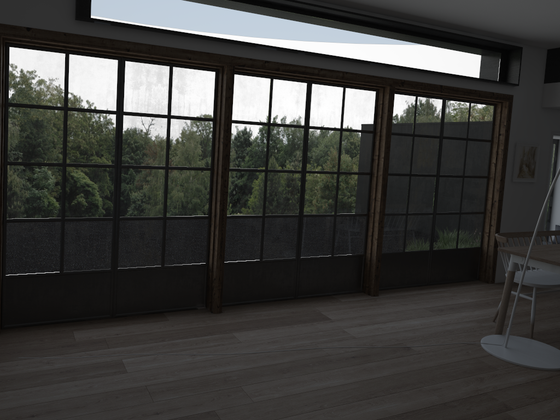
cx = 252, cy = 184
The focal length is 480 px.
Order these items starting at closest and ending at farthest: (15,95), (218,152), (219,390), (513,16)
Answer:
(219,390) → (15,95) → (218,152) → (513,16)

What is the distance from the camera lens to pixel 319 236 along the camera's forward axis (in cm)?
486

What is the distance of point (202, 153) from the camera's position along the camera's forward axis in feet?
13.9

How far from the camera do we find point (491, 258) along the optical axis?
5.79 m

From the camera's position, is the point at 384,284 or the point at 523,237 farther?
the point at 384,284

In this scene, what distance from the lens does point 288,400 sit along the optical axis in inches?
114

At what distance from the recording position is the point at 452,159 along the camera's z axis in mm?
5540

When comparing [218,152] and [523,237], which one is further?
[523,237]

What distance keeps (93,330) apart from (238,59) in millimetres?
2502

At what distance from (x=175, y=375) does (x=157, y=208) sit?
147 centimetres

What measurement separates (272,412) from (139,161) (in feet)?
7.29

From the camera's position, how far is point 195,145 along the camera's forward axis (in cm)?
421

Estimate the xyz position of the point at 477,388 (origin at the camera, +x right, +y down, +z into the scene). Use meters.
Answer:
(1.48, 1.34, 3.17)

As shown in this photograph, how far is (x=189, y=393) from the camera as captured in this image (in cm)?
290

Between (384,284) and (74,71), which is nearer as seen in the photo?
(74,71)

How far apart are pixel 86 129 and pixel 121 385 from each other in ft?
6.37

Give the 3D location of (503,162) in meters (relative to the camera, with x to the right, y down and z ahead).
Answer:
(2.97, -0.26, 5.70)

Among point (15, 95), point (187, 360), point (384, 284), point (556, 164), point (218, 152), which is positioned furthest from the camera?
point (556, 164)

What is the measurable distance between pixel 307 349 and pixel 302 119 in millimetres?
2123

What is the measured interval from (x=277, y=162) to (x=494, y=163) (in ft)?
9.52

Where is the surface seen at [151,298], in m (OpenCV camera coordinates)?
(-0.86, 0.99, 4.17)

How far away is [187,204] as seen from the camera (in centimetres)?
423

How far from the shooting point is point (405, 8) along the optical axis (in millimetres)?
4494
